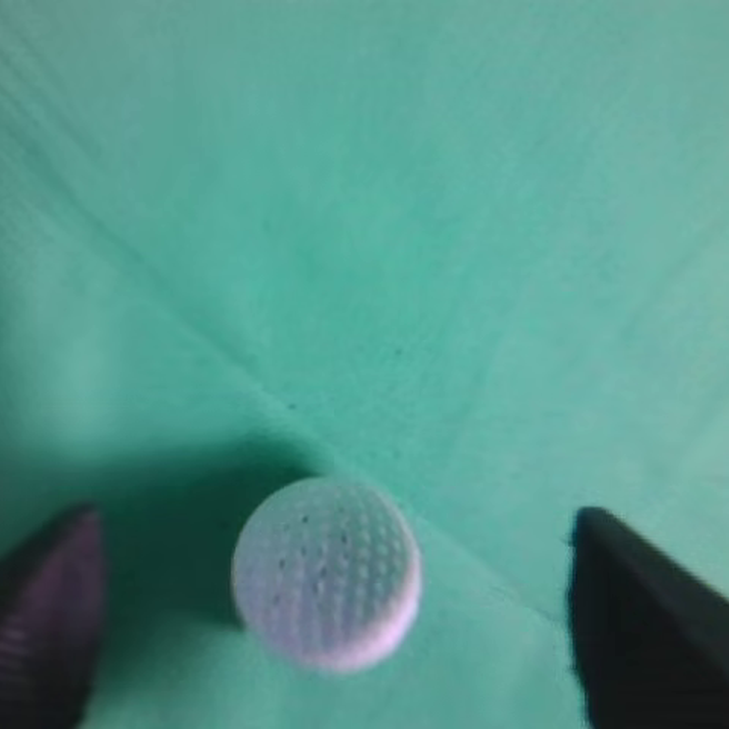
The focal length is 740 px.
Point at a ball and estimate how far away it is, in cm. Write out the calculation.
Position in the image: (325, 558)
Edge pixels: (308, 667), (345, 482)
Size in the image = sqrt((345 - 308)^2 + (667 - 482)^2) = 189 px
Real size ≈ 3.7 cm
Distance from the camera = focal length * real size / size in the image = 740 * 3.7 / 189 = 14.5 cm
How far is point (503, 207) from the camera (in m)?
0.190
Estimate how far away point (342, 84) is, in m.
0.188
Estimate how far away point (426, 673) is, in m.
0.194
